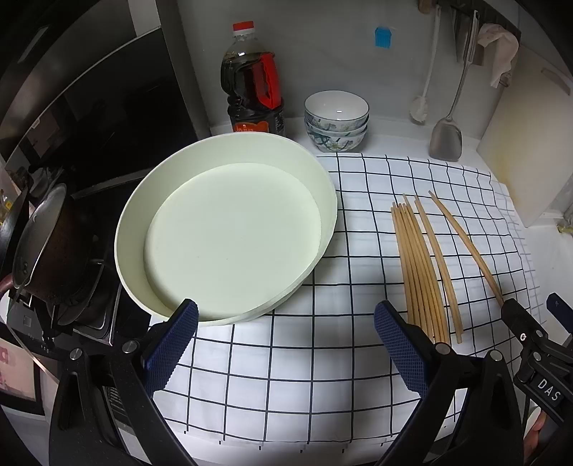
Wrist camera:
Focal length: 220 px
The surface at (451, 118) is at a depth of 31.8 centimeters.
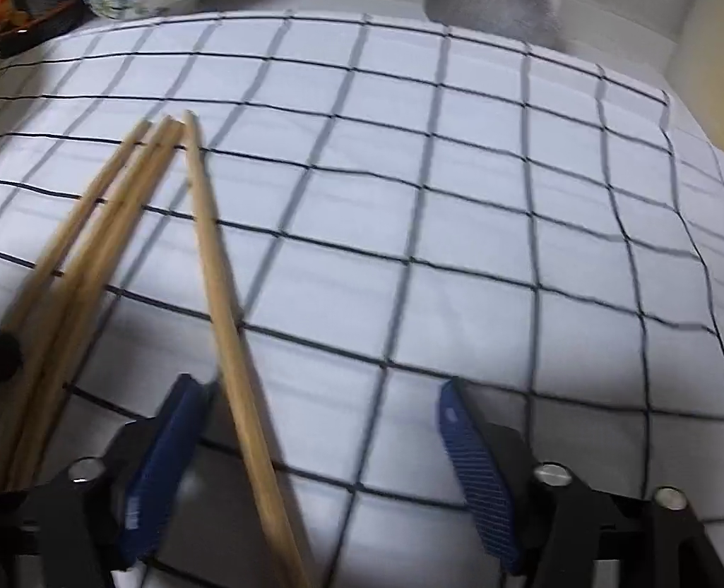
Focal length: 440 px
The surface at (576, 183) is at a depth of 18.4 centimeters.
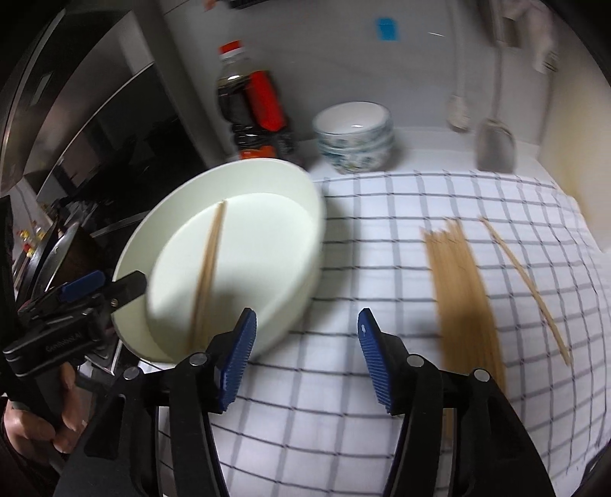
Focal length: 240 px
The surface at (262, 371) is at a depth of 21.3 centimeters.
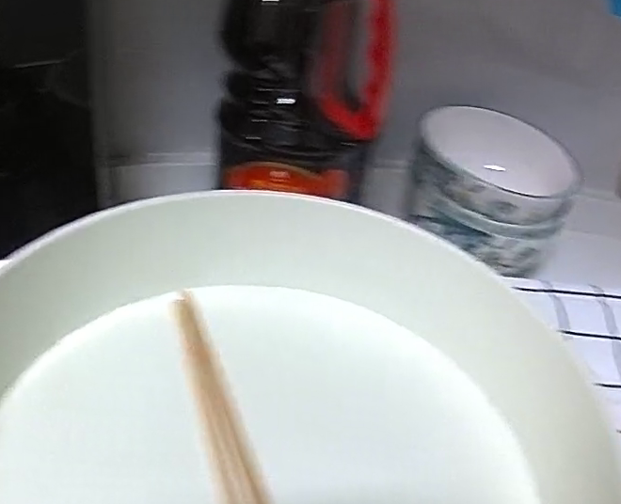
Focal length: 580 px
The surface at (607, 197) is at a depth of 51.2 centimeters.
